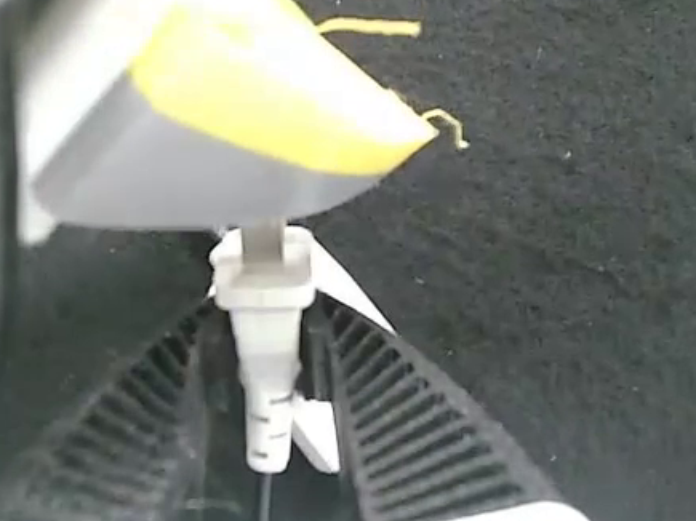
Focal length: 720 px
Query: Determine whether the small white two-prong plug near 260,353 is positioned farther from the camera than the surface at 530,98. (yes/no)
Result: No
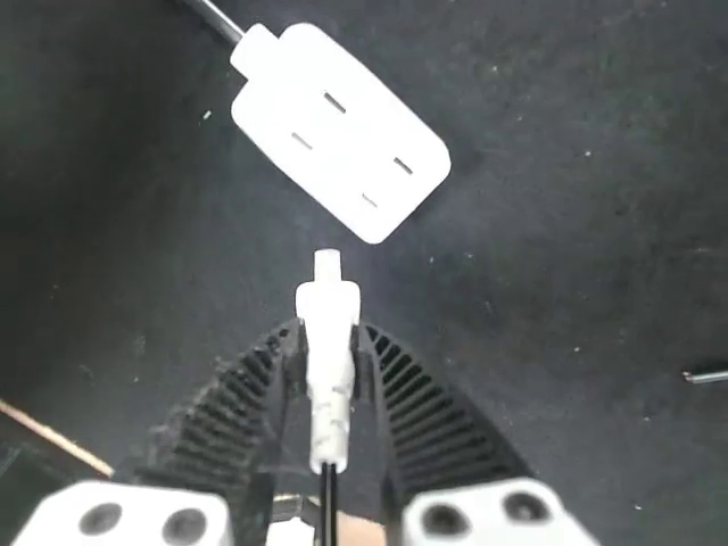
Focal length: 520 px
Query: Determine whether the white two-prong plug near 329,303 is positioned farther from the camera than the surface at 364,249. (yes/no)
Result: No
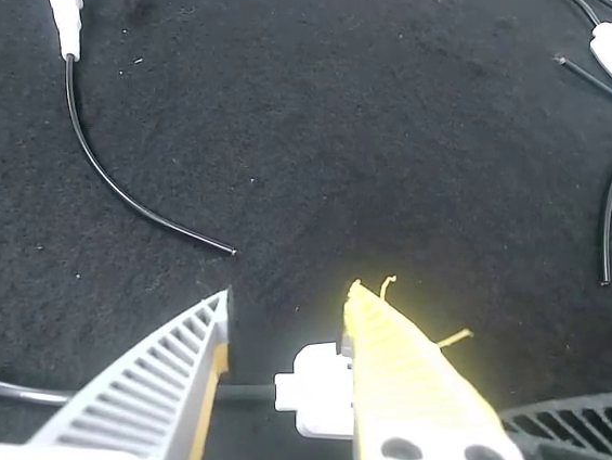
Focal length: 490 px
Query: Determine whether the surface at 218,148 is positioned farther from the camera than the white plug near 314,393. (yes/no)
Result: Yes
